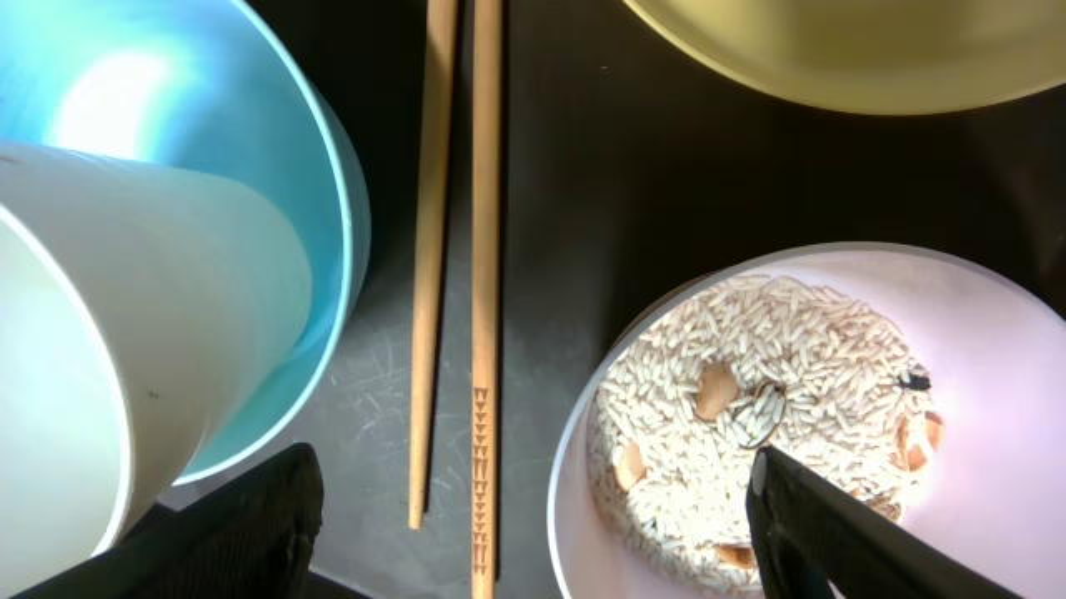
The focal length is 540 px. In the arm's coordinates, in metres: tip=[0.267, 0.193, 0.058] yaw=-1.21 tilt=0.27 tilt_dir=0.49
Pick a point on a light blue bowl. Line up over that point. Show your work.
Light blue bowl: at (160, 82)
Spot straight below the gripper: (537, 376)
Gap right in the picture ~ -0.103 m
Gap up in the picture ~ 0.084 m
Picture right, in the arm's axes = (cos(yaw), sin(yaw)) = (cos(-1.21), sin(-1.21)) = (0.353, -0.936)
Picture up, in the arm's axes = (-sin(yaw), cos(yaw)) = (0.936, 0.353)
Move = gap right * picture right + gap up * picture up = -0.103 * (0.353, -0.936) + 0.084 * (0.936, 0.353) = (0.042, 0.126) m
Target = tip + move = (0.267, 0.193) + (0.042, 0.126) = (0.309, 0.319) m
Distance to move = sqrt(0.042**2 + 0.126**2) = 0.133 m
Lined up to begin with (within 0.02 m)? 0.133 >= 0.02, so no
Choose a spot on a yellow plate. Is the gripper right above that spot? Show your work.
Yellow plate: at (878, 57)
Spot straight below the gripper: (537, 376)
Gap right in the picture ~ 0.084 m
Gap up in the picture ~ 0.087 m
Picture right, in the arm's axes = (cos(yaw), sin(yaw)) = (cos(-1.21), sin(-1.21)) = (0.353, -0.936)
Picture up, in the arm's axes = (-sin(yaw), cos(yaw)) = (0.936, 0.353)
Move = gap right * picture right + gap up * picture up = 0.084 * (0.353, -0.936) + 0.087 * (0.936, 0.353) = (0.111, -0.048) m
Target = tip + move = (0.267, 0.193) + (0.111, -0.048) = (0.378, 0.145) m
Distance to move = sqrt(0.111**2 + (-0.048)**2) = 0.121 m
Lined up (within 0.02 m)? 0.121 >= 0.02, so no
